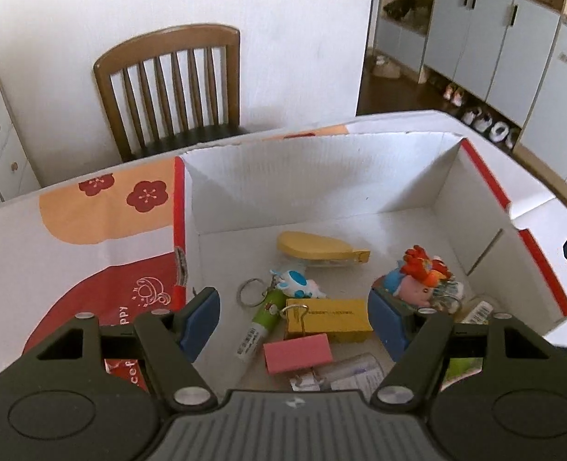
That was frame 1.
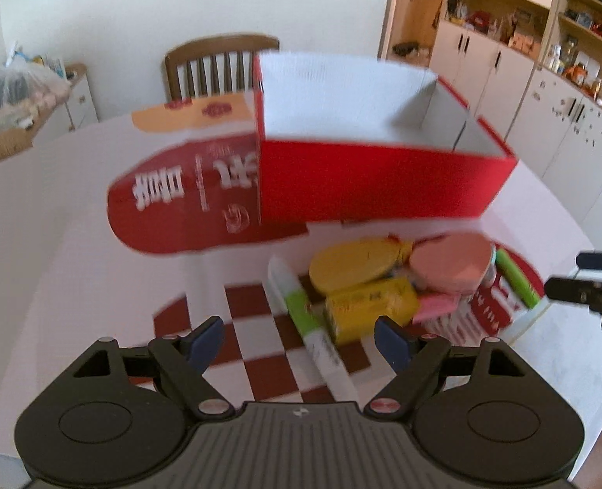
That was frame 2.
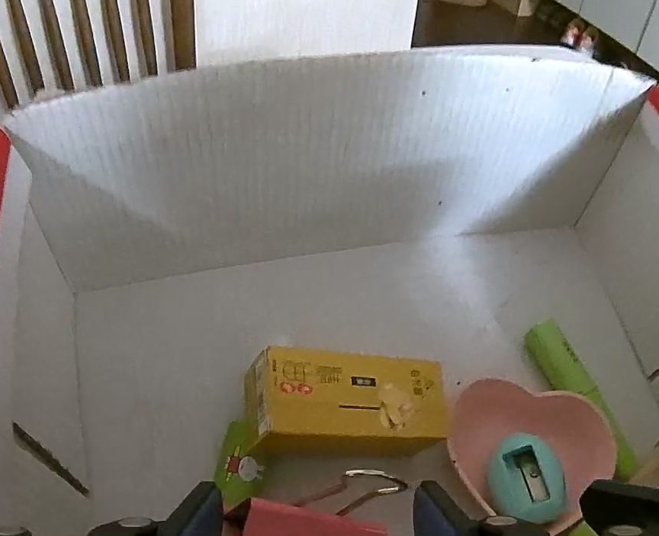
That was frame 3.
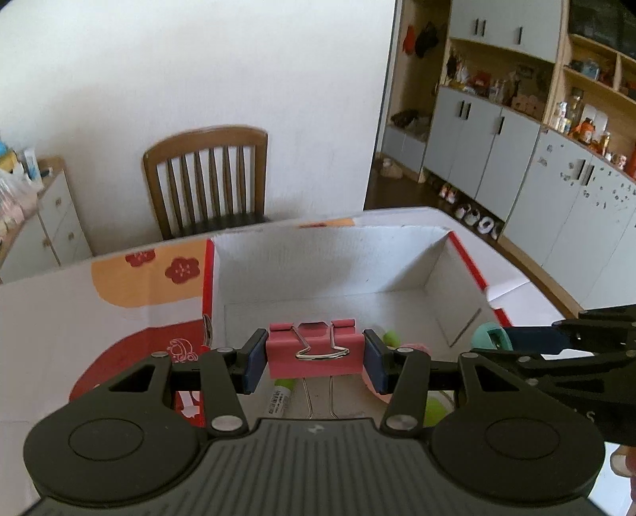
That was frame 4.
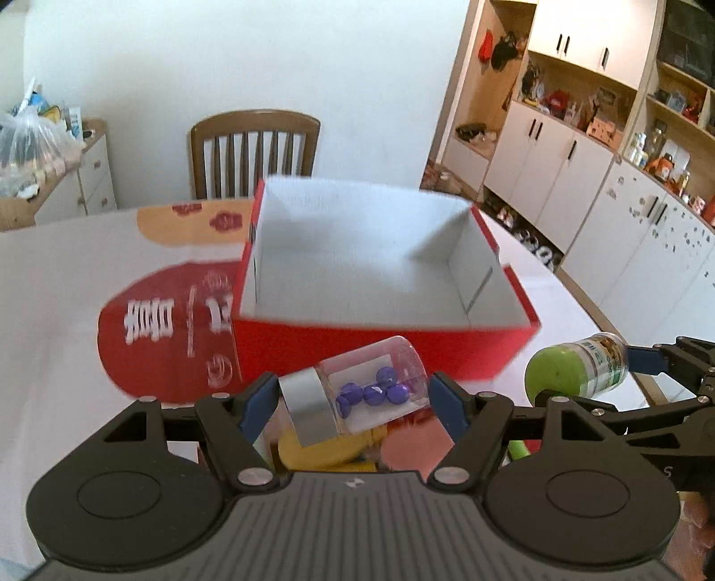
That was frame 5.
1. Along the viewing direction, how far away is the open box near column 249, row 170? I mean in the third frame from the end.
approx. 228 millimetres
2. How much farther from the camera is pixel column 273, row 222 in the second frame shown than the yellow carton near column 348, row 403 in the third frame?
98 millimetres
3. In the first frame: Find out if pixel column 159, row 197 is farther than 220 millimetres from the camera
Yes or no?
yes
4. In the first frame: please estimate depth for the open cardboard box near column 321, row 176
approx. 321 millimetres
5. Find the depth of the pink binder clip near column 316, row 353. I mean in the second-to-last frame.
approx. 137 millimetres
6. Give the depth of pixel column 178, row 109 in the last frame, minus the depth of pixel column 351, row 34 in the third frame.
-336 millimetres
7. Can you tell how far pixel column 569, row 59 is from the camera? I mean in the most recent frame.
approx. 1448 millimetres
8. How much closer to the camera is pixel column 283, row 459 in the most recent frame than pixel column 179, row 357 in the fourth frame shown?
58 millimetres
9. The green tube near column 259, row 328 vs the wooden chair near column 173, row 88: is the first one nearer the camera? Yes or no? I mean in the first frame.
yes
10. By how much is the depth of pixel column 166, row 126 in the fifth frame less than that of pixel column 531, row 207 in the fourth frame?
716 millimetres
